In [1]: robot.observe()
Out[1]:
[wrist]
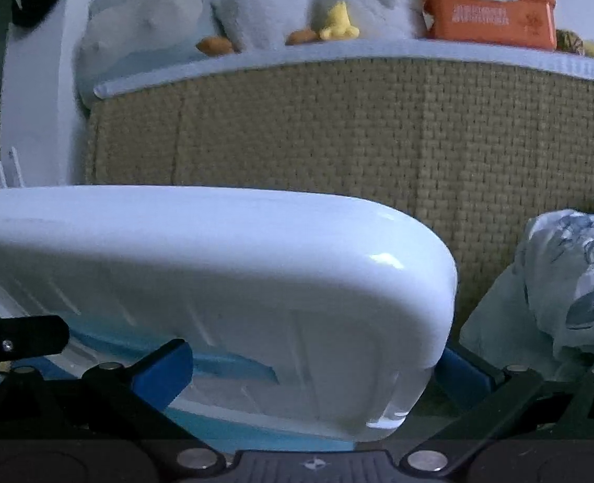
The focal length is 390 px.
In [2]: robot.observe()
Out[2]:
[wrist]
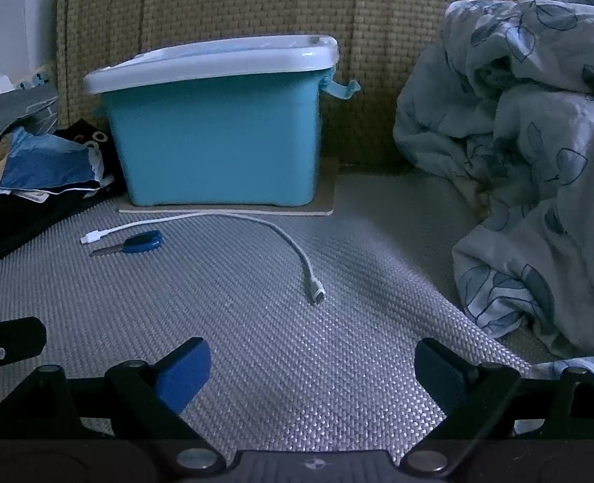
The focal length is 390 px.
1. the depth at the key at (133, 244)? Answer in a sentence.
From the lens, the key at (133, 244) is about 334 mm away.
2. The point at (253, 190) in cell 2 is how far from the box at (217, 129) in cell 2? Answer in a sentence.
Taking depth into account, the box at (217, 129) in cell 2 and the point at (253, 190) in cell 2 are 73 mm apart.
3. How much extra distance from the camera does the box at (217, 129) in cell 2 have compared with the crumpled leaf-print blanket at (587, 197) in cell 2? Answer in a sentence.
Along the depth axis, the box at (217, 129) in cell 2 lies beyond the crumpled leaf-print blanket at (587, 197) in cell 2 by 170 mm.
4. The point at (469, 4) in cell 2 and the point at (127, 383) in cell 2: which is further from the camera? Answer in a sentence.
As for the point at (469, 4) in cell 2 and the point at (127, 383) in cell 2, the farther away is the point at (469, 4) in cell 2.
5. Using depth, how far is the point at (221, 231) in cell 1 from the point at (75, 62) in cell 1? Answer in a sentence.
Taking depth into account, the point at (221, 231) in cell 1 and the point at (75, 62) in cell 1 are 778 mm apart.
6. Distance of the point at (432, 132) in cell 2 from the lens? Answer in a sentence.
The distance from the camera to the point at (432, 132) in cell 2 is 396 mm.
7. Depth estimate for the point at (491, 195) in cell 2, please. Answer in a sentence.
The estimated depth of the point at (491, 195) in cell 2 from the camera is 335 mm.
